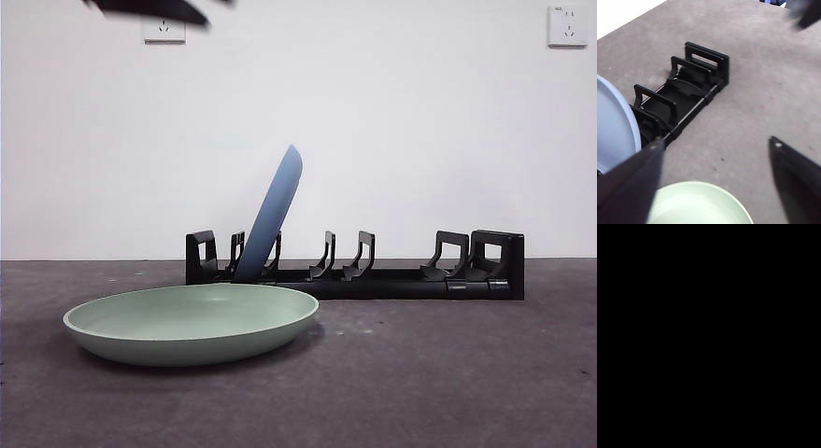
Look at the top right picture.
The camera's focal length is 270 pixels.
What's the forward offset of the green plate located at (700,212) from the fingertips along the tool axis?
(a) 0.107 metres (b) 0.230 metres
b

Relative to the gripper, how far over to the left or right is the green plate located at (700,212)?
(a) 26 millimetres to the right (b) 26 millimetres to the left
b

